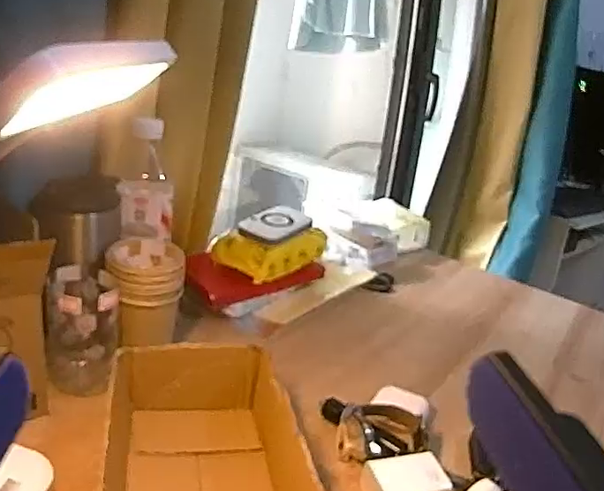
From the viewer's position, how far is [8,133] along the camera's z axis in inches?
6.59

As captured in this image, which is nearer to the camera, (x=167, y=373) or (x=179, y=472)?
(x=179, y=472)

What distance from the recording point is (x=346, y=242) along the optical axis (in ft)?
2.655

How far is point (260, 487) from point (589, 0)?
7.644ft

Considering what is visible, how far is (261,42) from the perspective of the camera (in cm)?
261.5

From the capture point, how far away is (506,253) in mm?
1299

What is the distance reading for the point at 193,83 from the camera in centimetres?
57.4

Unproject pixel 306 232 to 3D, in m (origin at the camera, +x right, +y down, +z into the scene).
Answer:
(0.006, -0.016, 0.689)

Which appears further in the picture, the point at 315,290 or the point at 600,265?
the point at 600,265

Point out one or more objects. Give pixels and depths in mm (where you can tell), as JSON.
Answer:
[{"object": "wooden table", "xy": [434, 334], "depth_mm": 651}, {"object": "lit desk lamp", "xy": [72, 82]}]

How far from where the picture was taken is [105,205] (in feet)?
1.589

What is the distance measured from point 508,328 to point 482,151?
2.493 ft

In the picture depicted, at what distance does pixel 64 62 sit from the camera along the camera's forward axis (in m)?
0.158

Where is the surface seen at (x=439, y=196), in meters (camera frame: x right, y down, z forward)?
(0.365, -0.126, 1.401)

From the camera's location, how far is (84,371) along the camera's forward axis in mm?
435

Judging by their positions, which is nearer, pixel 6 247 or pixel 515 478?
pixel 515 478

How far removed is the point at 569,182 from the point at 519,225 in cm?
67.4

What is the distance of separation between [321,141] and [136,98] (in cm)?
234.2
